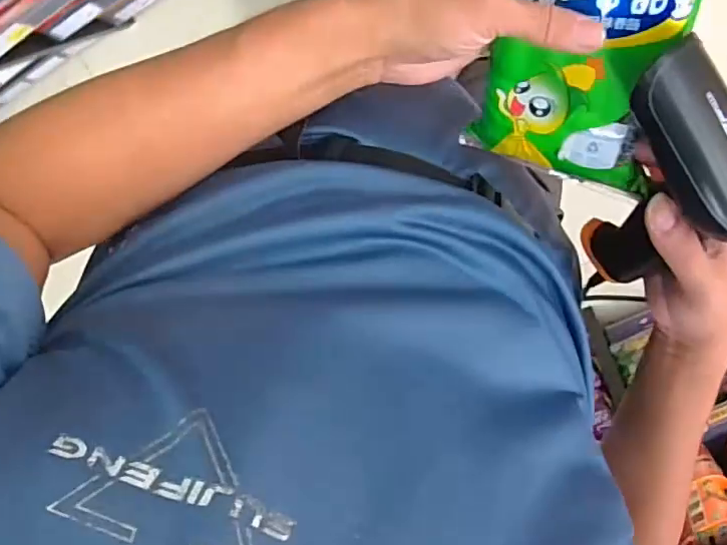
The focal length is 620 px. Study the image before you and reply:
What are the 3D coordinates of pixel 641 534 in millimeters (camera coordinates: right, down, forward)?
(202, 176, 369)

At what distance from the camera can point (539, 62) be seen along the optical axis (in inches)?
11.84

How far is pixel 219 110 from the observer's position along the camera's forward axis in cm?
28.6

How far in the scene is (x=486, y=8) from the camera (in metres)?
0.252

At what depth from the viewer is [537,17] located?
25.9 cm

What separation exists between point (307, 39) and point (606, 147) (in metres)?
0.176

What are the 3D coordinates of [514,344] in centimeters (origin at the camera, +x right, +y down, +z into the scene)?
(7.0, 3.3, 27.6)

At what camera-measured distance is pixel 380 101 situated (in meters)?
0.368

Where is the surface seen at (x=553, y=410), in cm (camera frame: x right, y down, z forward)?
(9.2, 6.4, 27.7)

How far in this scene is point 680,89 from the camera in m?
0.257

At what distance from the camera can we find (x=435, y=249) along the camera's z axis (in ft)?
0.933

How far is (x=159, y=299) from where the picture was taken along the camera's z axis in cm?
22.3

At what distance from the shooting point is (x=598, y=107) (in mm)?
306
